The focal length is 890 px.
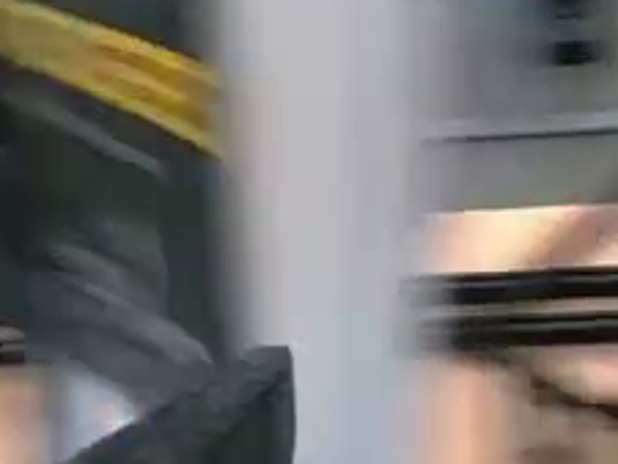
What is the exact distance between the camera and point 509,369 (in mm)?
728

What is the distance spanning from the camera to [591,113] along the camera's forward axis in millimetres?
2503

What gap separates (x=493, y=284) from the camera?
2.599ft

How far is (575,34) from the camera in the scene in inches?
108.97

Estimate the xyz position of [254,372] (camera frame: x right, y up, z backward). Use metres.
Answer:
(-0.005, -0.015, -0.097)

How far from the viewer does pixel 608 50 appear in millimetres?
2765

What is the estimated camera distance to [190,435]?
81mm

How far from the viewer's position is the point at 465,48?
288.9cm

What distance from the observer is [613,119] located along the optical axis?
2455 millimetres

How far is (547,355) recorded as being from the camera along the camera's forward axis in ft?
2.388

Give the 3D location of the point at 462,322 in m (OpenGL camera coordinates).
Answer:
(0.135, -0.079, -0.764)
